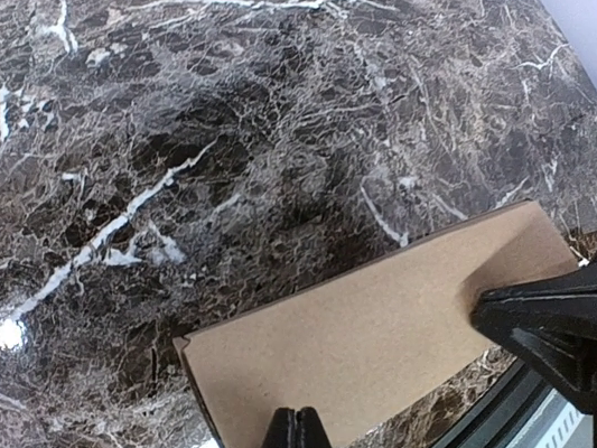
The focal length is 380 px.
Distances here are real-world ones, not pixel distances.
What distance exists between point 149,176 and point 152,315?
0.076m

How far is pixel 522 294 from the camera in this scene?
126mm

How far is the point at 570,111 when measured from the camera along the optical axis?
0.381m

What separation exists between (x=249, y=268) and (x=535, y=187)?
279mm

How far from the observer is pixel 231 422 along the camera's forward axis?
0.331 ft

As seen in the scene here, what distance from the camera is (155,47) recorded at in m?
0.221

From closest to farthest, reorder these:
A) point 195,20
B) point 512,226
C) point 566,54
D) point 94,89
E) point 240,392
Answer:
point 240,392 < point 512,226 < point 94,89 < point 195,20 < point 566,54

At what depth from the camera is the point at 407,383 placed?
0.123 metres

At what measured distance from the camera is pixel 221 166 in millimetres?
219

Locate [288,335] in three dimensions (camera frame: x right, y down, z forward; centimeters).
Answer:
(-0.3, 3.5, 11.7)

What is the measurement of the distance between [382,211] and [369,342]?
13.8cm

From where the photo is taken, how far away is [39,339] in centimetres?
16.4

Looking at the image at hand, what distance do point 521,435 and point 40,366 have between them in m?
0.346

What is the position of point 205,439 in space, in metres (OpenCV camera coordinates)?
(-0.050, 0.116, 0.181)

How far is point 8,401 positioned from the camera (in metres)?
0.149

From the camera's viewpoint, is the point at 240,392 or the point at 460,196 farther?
the point at 460,196

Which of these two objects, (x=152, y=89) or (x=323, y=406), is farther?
(x=152, y=89)

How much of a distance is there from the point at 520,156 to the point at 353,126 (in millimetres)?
181

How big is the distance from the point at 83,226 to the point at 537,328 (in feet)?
0.715

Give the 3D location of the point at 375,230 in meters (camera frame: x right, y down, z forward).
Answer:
(0.050, 0.004, 0.244)

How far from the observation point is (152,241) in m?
0.197

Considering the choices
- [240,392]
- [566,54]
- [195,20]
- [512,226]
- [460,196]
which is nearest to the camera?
[240,392]

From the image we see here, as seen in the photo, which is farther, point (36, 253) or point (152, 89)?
point (152, 89)
